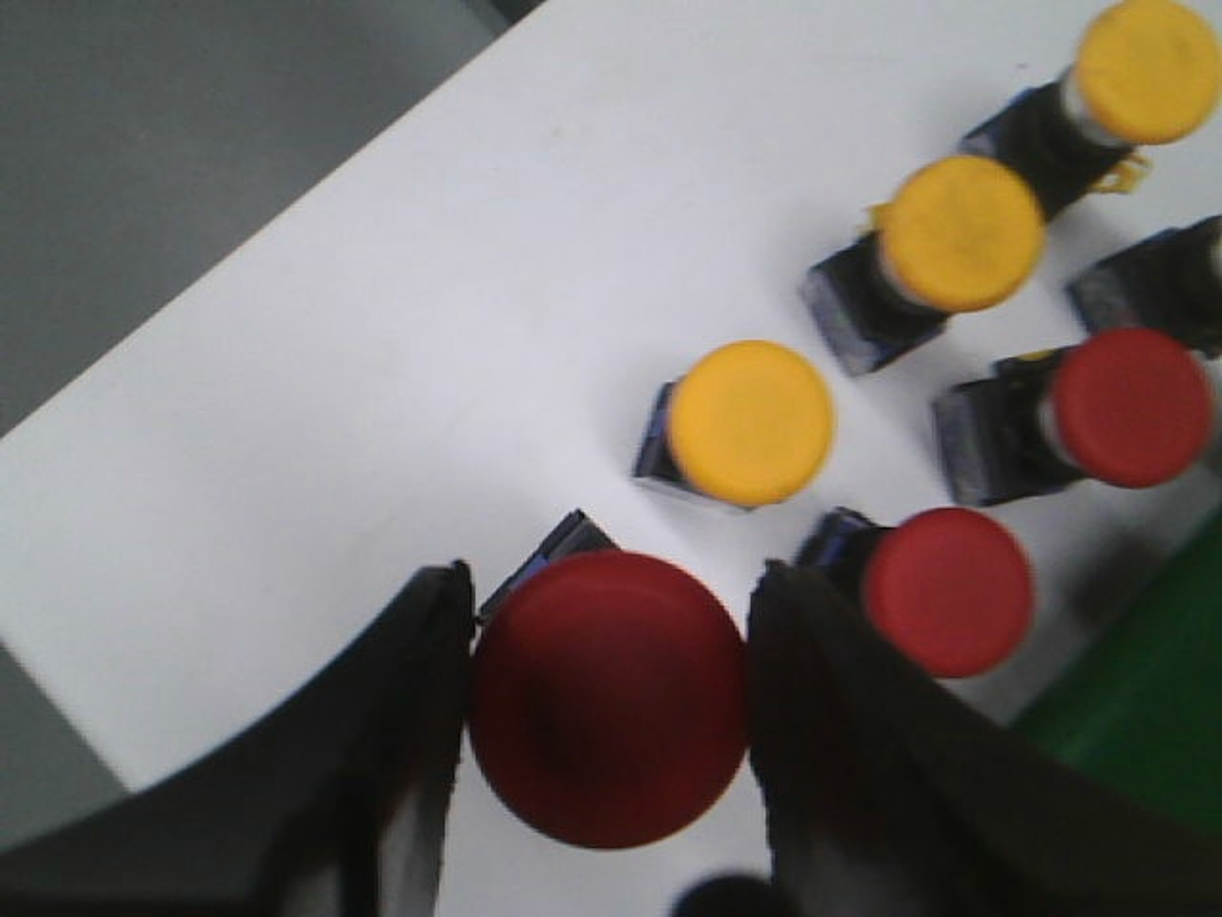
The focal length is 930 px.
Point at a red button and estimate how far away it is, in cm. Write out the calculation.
Position in the image: (608, 702)
Opposite edges: (608, 551), (608, 847)
Apparent size = 847 − 551 = 296 px
True size ≈ 3.6 cm
Distance from the camera = focal length × true size ÷ apparent size = 930 × 3.6 ÷ 296 = 11.3 cm
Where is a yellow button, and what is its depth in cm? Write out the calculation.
Position in the image: (753, 419)
Opposite edges: (691, 483), (810, 364)
Apparent size = √((810 − 691)² + (483 − 364)²) = 168 px
True size ≈ 3.9 cm
Distance from the camera = focal length × true size ÷ apparent size = 930 × 3.9 ÷ 168 = 21.6 cm
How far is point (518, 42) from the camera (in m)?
0.300
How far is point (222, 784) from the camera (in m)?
0.070
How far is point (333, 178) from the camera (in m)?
0.289
